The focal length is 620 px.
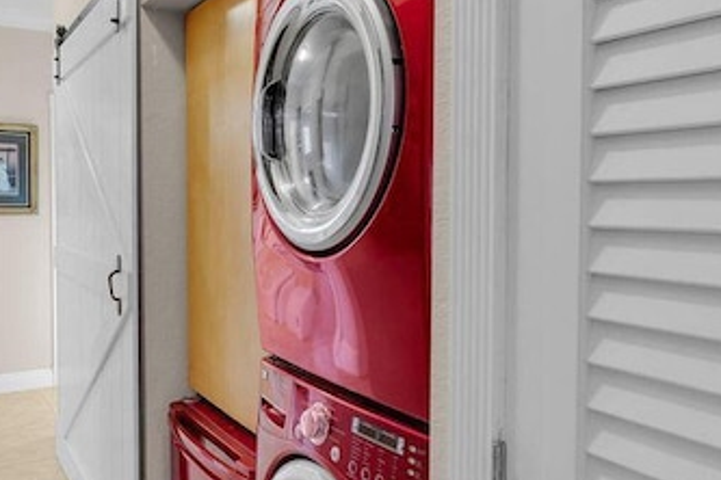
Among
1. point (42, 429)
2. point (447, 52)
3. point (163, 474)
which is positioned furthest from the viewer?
point (42, 429)

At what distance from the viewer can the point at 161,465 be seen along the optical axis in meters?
2.20

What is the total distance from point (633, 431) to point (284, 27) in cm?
96

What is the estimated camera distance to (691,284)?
0.62 metres

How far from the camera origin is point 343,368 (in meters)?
1.18

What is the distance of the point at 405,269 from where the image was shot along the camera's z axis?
100 centimetres

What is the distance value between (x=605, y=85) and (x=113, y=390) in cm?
223

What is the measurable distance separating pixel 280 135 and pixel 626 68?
0.80 meters

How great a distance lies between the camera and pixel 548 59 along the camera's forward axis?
0.72m

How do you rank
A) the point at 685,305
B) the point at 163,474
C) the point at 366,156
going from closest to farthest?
the point at 685,305
the point at 366,156
the point at 163,474

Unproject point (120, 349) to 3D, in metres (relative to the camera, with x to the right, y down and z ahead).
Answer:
(-0.89, 0.39, 2.30)

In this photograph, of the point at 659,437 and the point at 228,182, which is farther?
the point at 228,182

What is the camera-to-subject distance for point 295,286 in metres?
1.28

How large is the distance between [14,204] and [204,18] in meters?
3.07

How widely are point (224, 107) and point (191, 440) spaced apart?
102 cm

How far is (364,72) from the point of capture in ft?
3.96

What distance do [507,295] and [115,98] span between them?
1.89 m

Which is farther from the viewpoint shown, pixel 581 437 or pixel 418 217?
pixel 418 217

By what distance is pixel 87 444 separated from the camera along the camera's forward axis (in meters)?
2.83

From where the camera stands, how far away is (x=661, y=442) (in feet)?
2.19

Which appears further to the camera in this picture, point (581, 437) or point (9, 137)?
point (9, 137)

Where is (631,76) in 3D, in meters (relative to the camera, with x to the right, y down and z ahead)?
(0.28, -0.17, 0.65)

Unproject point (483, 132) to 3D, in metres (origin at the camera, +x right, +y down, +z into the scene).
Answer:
(0.16, -0.14, 0.80)
